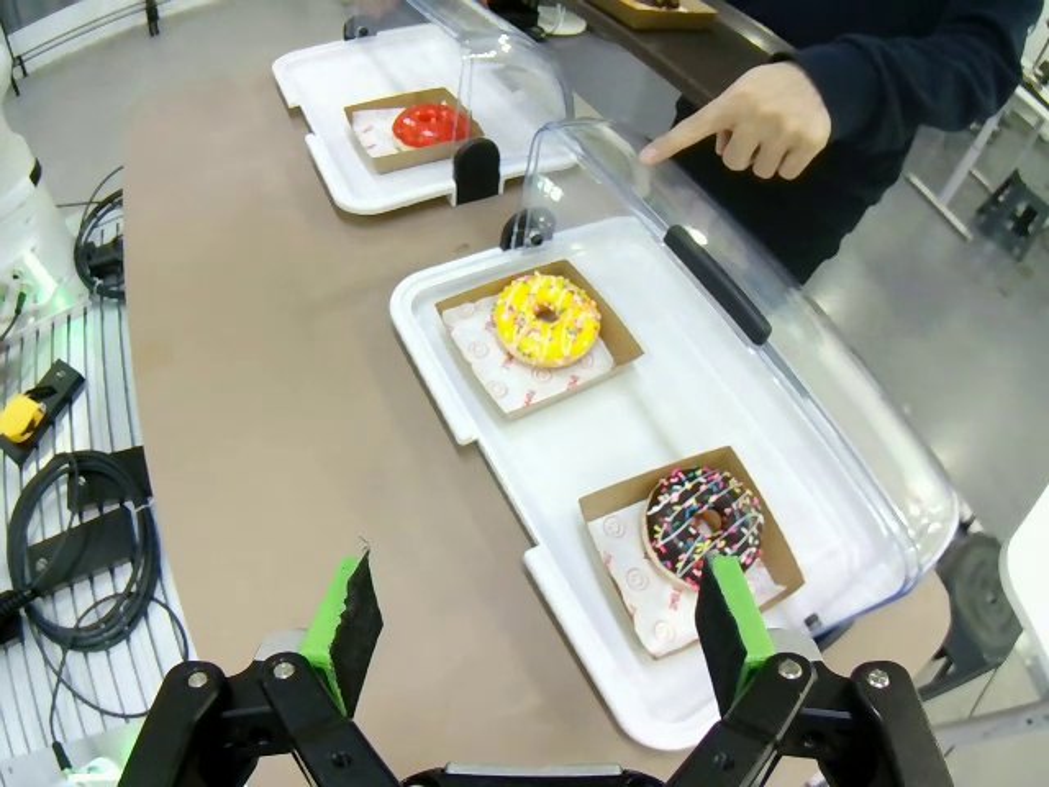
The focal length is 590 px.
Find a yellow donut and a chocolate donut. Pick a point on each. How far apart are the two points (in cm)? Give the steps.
Yellow donut: at (548, 320), depth ~ 52.1 cm
Chocolate donut: at (700, 509), depth ~ 42.5 cm
Difference in the image plane ~ 18.8 cm
Depth difference = 52.1 - 42.5 = 9.6 cm
Total distance = sqrt(difference in the image plane**2 + depth difference**2) = sqrt(18.8**2 + 9.6**2) = 21.1 cm
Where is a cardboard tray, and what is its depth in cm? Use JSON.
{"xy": [405, 159], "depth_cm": 63.6}
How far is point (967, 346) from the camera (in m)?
1.980
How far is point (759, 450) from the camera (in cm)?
50.4
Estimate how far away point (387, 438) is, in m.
0.477
